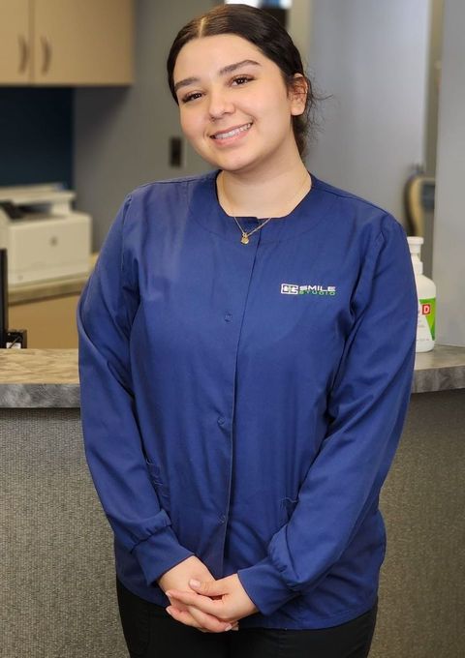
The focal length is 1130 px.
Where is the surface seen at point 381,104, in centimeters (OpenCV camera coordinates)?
(61, -92, 459)

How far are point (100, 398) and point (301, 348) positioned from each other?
0.99 feet

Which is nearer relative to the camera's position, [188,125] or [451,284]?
[188,125]

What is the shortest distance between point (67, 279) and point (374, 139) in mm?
1382

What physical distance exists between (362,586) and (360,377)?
0.31 metres

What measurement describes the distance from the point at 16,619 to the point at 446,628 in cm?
84

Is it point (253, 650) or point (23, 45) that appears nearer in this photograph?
point (253, 650)

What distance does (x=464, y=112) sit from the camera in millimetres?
2102

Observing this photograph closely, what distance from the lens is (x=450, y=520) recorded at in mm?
2182

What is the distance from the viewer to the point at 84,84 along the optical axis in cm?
426

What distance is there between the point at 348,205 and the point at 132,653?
28.2 inches

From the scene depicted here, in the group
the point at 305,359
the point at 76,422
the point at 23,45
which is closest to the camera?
the point at 305,359

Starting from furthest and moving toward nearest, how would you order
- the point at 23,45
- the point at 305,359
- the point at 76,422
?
the point at 23,45 → the point at 76,422 → the point at 305,359

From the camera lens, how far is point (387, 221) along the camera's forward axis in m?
1.54

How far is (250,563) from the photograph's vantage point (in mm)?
1554

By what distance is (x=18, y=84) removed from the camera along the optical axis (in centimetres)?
402

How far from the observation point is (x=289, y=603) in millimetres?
1534

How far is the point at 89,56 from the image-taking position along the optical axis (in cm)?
425

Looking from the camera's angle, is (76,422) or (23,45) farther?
(23,45)

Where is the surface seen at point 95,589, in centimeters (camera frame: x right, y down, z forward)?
(-25, 47, 204)

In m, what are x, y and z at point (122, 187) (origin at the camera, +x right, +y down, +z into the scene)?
(-0.45, -0.58, 4.59)

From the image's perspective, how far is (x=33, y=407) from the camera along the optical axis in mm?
1912

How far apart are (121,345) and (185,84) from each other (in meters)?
0.38
